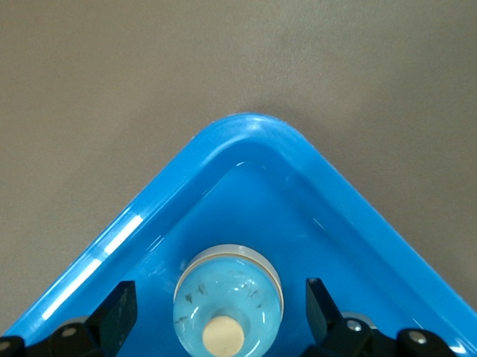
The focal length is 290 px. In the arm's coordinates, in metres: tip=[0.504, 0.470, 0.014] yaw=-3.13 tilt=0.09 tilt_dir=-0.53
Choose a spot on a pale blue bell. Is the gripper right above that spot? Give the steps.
Pale blue bell: at (229, 300)
Spot straight below the gripper: (221, 284)
Offset right in the picture: about 0.007 m
Offset up in the picture: about 0.001 m
Picture right, in the arm's axes = (cos(yaw), sin(yaw)) = (cos(-3.13), sin(-3.13)) = (-1.000, -0.012)
Picture up, in the arm's axes = (-sin(yaw), cos(yaw)) = (0.012, -1.000)
Move = offset right * picture right + offset up * picture up = 0.007 * (-1.000, -0.012) + 0.001 * (0.012, -1.000) = (-0.007, -0.001) m
New position = tip + move = (0.504, 0.470) + (-0.007, -0.001) = (0.497, 0.469) m
Length of the move = sqrt((-0.007)^2 + (-0.001)^2) = 0.007 m
Lined up (within 0.02 m)? 0.007 < 0.02, so yes
